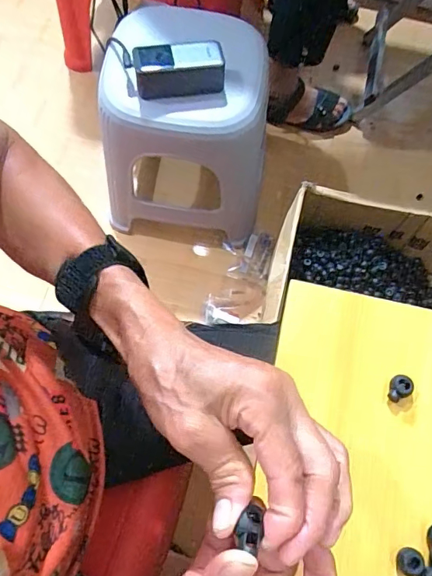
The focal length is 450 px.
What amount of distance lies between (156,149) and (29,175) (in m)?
0.40

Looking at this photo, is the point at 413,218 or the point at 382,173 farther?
the point at 382,173

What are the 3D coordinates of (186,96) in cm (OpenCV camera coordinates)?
(-3.9, -27.0, 66.8)

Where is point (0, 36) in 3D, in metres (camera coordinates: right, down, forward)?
(-0.509, -0.592, 1.150)

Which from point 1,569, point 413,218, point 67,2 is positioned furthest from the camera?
point 67,2

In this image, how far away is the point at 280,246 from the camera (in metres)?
0.70

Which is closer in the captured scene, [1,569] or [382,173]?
[1,569]

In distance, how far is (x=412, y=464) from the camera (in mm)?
312

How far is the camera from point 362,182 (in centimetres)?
100.9

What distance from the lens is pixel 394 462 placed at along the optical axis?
0.31 metres

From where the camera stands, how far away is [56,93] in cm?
107.2

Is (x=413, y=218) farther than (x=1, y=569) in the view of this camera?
Yes

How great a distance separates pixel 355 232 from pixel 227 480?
656 mm

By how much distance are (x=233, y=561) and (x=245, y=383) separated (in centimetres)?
7.9

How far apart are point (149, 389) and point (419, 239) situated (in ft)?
2.22

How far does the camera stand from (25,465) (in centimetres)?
28.3

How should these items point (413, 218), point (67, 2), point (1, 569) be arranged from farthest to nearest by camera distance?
point (67, 2)
point (413, 218)
point (1, 569)

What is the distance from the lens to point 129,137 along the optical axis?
2.288 ft

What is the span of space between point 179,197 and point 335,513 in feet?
2.53

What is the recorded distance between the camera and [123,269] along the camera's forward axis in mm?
281

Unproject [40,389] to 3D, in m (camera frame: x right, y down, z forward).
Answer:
(-0.124, 0.074, 0.325)

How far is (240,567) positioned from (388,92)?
0.95 metres

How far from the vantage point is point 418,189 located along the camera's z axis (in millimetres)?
986
